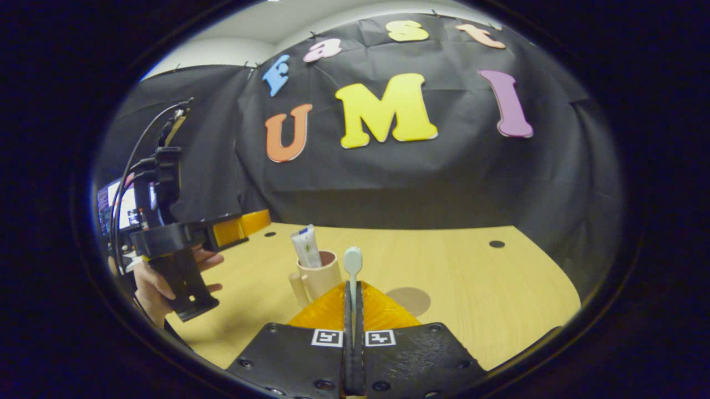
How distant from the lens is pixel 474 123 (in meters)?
0.405

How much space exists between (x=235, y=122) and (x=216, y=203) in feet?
2.184

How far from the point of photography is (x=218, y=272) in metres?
0.360

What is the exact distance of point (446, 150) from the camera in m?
0.476

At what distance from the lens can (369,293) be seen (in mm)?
118

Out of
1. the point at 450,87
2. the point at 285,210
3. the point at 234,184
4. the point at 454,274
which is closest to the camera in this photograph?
the point at 454,274

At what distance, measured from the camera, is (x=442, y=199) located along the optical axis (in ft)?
1.708

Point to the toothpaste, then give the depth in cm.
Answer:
(307, 247), 24.9 cm

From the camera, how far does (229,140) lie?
35.31 inches

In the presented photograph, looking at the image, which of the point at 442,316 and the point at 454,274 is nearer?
the point at 442,316

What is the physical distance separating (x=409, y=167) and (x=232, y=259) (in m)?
0.676

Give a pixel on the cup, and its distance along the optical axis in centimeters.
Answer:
(319, 280), 24.7 centimeters

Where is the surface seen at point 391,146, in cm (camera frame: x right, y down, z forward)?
(11.6, -22.2, 55.4)

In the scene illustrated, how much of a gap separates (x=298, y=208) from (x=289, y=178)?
6.36 inches

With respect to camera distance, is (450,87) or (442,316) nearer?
(442,316)

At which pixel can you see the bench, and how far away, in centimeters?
[488, 288], 22.3 centimeters

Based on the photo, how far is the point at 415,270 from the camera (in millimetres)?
345

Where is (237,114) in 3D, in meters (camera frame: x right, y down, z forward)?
(-0.871, -0.746, 0.904)

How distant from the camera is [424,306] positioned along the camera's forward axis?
0.230 m

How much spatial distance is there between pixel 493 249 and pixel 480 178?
0.822ft

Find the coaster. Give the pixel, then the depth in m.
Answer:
(410, 299), 0.254 m
